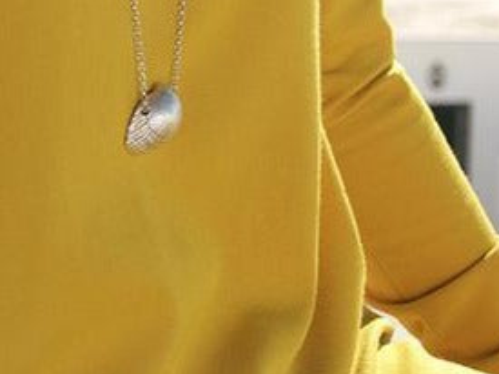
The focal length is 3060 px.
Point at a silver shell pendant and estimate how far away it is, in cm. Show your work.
Position in the image: (153, 118)
Opposite edges: (131, 151), (173, 89)
Size in the image = √((173 − 131)² + (151 − 89)²) = 75 px
True size ≈ 3.6 cm
Depth = focal length × true size / size in the image = 3060 × 3.6 / 75 = 146.9 cm
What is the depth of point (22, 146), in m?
1.432
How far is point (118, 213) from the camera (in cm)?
146.3
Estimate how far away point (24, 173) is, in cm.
143.1
